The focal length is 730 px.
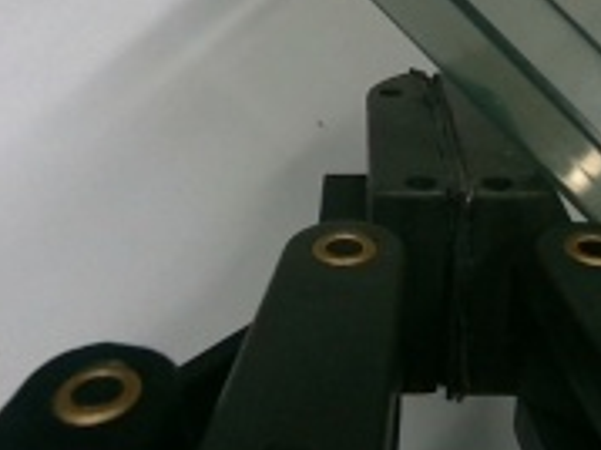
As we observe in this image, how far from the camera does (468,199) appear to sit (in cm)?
8.3

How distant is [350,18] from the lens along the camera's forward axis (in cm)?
11.4

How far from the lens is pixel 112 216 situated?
0.117 m

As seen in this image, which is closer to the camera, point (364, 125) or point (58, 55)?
point (364, 125)

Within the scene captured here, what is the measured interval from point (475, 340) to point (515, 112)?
35 mm

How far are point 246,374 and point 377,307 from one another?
0.57 inches

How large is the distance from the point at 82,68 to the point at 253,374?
82 millimetres

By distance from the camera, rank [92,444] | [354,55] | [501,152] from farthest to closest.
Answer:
[354,55] → [501,152] → [92,444]

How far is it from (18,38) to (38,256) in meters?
0.041

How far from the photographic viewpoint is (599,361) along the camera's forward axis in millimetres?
61

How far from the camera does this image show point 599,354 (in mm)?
61

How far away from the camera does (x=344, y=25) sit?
117 millimetres

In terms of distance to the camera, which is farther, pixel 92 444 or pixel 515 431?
pixel 515 431

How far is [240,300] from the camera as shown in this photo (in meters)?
0.110

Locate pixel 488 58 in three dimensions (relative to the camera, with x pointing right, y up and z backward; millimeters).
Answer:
(29, 25, -107)

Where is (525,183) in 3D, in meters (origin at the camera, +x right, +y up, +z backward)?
(0.027, 0.005, -0.085)

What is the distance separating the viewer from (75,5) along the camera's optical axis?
0.131 metres

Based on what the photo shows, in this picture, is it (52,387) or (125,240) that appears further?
(125,240)

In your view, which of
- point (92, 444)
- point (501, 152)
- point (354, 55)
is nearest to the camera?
point (92, 444)

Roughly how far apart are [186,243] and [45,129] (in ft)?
0.106

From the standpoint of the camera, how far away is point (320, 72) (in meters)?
0.120

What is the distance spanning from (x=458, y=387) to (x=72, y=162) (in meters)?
0.071

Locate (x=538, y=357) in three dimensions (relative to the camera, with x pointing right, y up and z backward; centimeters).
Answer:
(2.7, -1.5, -8.0)
